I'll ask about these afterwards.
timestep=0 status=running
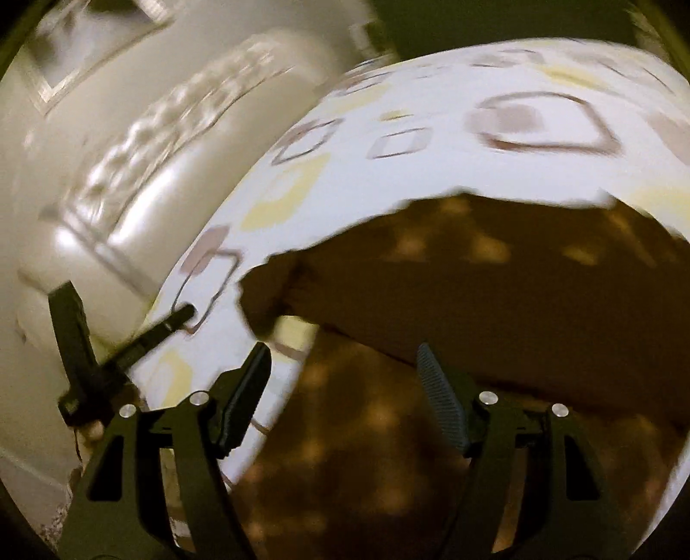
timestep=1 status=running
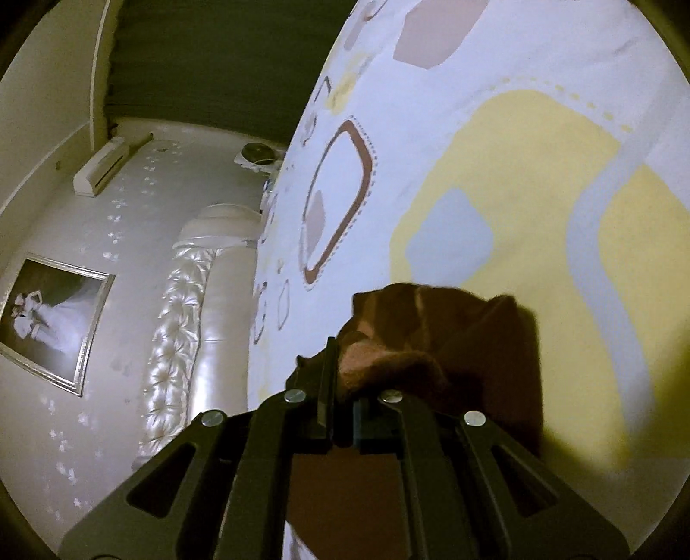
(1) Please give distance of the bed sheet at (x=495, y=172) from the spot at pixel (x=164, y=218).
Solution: They're about 211.5 cm apart.
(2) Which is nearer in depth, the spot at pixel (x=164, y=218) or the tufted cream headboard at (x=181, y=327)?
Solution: The nearer one is the tufted cream headboard at (x=181, y=327).
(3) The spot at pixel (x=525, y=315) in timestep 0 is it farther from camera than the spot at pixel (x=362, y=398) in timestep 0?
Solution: Nope
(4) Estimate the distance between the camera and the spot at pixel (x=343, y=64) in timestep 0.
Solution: That's 129.8 cm.
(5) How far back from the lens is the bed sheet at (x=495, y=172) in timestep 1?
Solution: The bed sheet at (x=495, y=172) in timestep 1 sits about 12.0 cm away.
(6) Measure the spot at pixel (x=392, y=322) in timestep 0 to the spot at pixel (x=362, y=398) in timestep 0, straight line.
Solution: The distance is about 7.6 cm.
